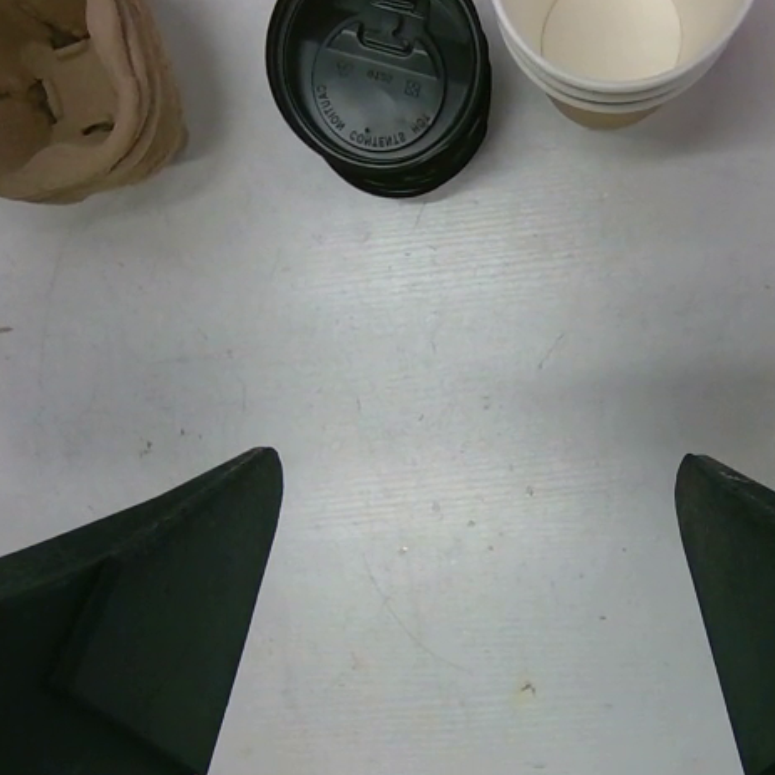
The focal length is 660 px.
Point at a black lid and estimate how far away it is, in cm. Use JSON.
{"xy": [379, 66], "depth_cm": 28.1}
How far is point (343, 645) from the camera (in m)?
0.388
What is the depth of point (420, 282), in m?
0.350
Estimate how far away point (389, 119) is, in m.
0.286
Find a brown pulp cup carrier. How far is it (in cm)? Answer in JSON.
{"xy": [69, 116], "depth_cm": 33.0}
